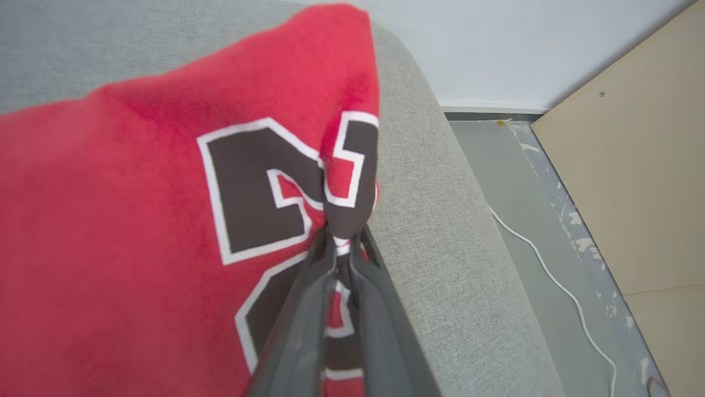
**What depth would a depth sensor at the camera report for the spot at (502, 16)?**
It's roughly 47.0 centimetres from the lens.

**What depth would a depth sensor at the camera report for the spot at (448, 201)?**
It's roughly 21.2 centimetres from the lens.

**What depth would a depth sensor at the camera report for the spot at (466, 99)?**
It's roughly 68.2 centimetres from the lens.

